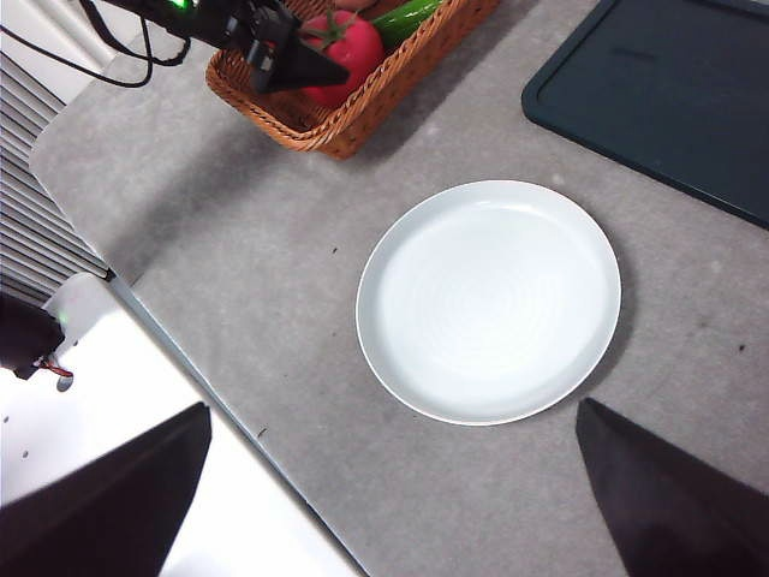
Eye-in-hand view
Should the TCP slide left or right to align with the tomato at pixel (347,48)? left
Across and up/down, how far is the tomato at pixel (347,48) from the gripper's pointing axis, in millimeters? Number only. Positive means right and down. [-39, -94]
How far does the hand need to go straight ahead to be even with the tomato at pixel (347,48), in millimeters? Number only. 399
